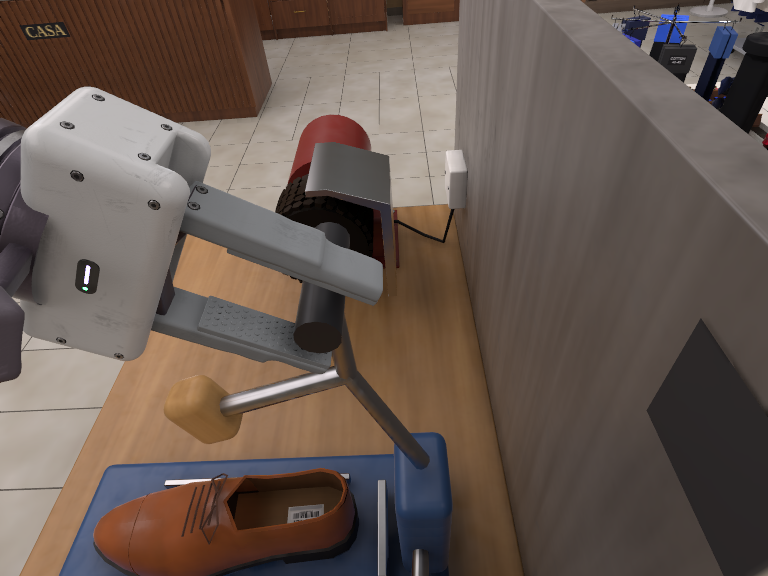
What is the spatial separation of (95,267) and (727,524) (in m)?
0.265

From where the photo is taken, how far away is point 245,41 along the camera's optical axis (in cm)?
331.7

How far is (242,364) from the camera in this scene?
2.604ft

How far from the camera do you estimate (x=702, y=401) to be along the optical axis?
0.192 metres

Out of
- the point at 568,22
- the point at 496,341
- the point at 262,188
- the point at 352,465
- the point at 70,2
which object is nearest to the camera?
the point at 568,22

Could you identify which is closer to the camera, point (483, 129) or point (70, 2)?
point (483, 129)

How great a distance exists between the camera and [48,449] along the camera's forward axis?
5.259 feet

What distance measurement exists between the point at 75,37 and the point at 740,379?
4.036 m

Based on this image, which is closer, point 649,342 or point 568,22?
point 649,342

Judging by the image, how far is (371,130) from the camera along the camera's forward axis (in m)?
3.201

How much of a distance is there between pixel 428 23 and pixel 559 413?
17.737 feet

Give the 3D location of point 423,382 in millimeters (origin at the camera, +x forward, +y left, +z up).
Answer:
(742, -63, -150)

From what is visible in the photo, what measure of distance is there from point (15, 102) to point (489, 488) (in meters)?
4.307

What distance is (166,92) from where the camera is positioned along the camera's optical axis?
11.020 feet

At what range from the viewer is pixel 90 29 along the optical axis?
307.4 centimetres

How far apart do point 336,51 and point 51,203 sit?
4.882 m

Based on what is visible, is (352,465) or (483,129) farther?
(483,129)

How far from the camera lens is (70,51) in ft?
10.388

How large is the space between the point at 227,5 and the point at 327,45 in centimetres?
182.0

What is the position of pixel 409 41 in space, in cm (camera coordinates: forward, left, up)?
(454.7, -24.9, 240.2)

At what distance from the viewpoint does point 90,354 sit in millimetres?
1904

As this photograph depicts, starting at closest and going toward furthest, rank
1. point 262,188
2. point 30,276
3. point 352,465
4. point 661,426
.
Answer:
point 30,276 → point 661,426 → point 352,465 → point 262,188

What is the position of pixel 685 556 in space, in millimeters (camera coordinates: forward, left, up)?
(213, -137, -122)
